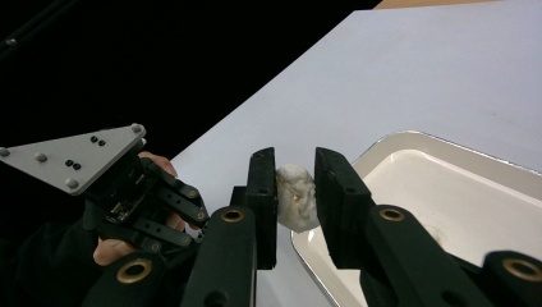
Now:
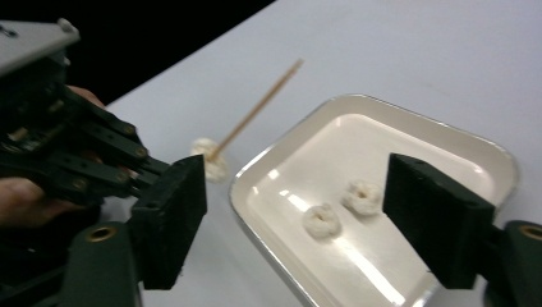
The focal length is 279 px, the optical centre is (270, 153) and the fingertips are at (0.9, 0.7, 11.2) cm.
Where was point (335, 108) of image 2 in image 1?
[388, 144]
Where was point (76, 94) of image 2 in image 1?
[153, 163]
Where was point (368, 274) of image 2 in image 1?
out of view
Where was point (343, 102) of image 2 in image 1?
[396, 139]
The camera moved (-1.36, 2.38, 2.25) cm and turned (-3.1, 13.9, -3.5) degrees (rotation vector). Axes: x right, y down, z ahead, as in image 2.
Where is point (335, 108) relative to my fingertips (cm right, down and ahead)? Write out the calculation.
Match in image 1: (388, 144)
Lens distortion: small
With the camera's turn undone = (388, 144) rotated by (3.1, -13.9, 3.5) degrees = (315, 135)
Parallax in y = 135 − 108 = 27 px
Pixels from centre = 135 − 153 = -18 px
Depth = (focal length × move down − pixels from centre × move ahead) ÷ parallax = (279 × 2.38 − (-18) × 2.25) ÷ 27 = (664.02 − (-40.5)) ÷ 27 = 704.52 ÷ 27 = 26.1 cm
Right of the camera = (x − centre x) × depth ÷ focal length = (335 − 270) × 26.1 ÷ 279 = 6.1 cm
Down from the camera = (y − centre y) × depth ÷ focal length = (108 − 153) × 26.1 ÷ 279 = -4.2 cm
From the fingertips = (right, down, depth) − fingertips = (6.1, -4.2, 26.1) − (0.9, 0.7, 11.2) = (5.2, -4.9, 14.9) cm
Between the fingers? no
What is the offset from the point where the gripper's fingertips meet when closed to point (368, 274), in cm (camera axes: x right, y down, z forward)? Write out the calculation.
Match in image 1: out of view, so can't triangulate
Estimated depth ≈ 16.2 cm
Right of the camera = (x − centre x) × depth ÷ focal length = (368 − 270) × 16.2 ÷ 279 = 5.7 cm
Down from the camera = (y − centre y) × depth ÷ focal length = (274 − 153) × 16.2 ÷ 279 = 7.0 cm
From the fingertips = (right, down, depth) − fingertips = (5.7, 7.0, 16.2) − (0.9, 0.7, 11.2) = (4.8, 6.3, 5.0) cm
Between the fingers? no
